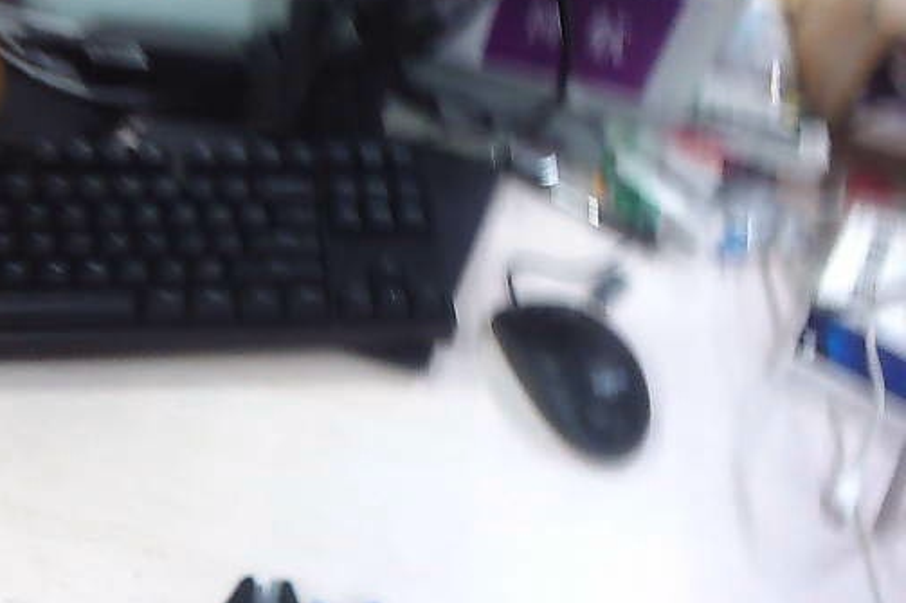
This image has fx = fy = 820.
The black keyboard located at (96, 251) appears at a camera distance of 43.0 centimeters.
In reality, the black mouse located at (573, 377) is 5.9 centimeters wide.
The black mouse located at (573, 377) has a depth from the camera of 42.7 centimeters.
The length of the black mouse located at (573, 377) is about 9.1 centimeters.
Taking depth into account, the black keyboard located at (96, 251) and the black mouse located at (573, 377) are 25.9 centimeters apart.
